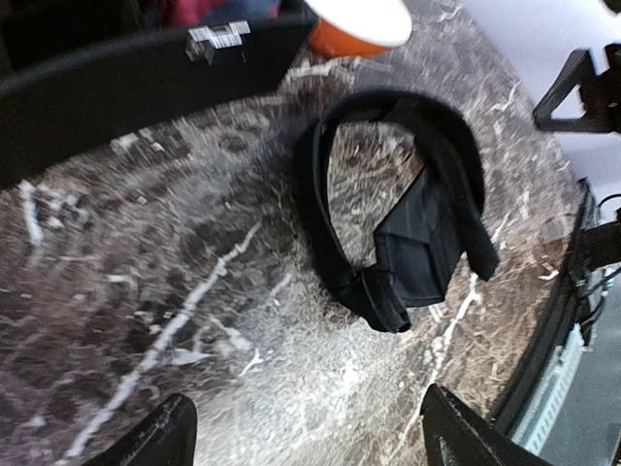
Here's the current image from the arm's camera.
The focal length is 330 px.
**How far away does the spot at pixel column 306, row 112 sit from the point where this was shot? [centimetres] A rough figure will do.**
Roughly 24 centimetres from the viewpoint.

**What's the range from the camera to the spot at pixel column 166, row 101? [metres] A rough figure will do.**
Roughly 0.17 metres.

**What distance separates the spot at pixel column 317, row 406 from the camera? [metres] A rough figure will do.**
0.18 metres, roughly.

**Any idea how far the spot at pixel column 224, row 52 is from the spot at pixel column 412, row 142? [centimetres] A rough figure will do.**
Roughly 19 centimetres.

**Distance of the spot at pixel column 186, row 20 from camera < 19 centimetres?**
Yes

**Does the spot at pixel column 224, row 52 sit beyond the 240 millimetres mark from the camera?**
No

